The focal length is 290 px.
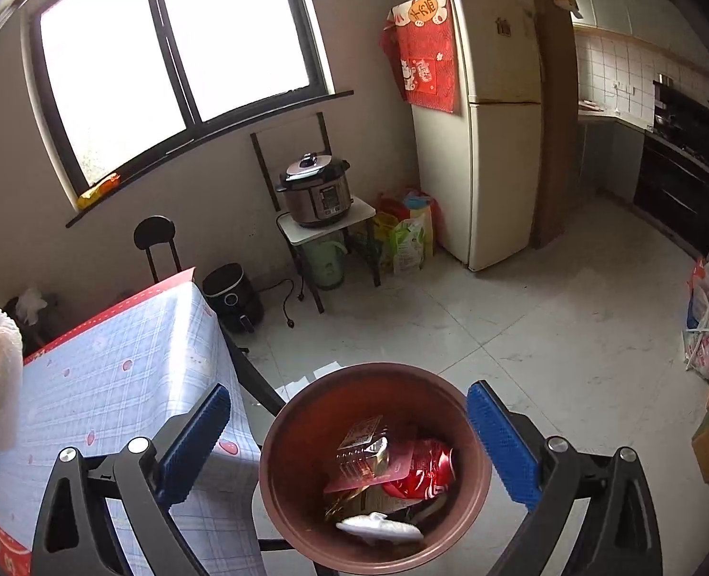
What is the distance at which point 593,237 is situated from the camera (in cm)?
149.4

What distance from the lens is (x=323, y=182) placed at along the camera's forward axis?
106.0 centimetres

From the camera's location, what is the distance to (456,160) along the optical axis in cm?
116.4

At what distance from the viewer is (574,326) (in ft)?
3.527

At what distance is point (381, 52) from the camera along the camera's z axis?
113.5 cm

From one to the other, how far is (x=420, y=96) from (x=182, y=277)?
4.034 ft

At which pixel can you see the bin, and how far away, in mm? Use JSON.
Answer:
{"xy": [300, 412], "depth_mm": 338}

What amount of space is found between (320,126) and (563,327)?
149.3 centimetres

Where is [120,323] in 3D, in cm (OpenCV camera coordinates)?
(-51.5, 7.2, 49.3)

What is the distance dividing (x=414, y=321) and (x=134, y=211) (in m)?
1.435

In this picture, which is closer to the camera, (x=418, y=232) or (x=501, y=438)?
(x=501, y=438)

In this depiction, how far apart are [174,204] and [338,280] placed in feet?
3.062

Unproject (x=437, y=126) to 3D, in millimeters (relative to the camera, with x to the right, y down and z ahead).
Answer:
(379, -735, 1156)

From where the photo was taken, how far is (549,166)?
116.9cm

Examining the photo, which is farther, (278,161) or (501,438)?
(278,161)

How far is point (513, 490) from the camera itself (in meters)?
0.064

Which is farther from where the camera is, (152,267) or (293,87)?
(293,87)

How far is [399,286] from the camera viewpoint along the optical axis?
148.3cm
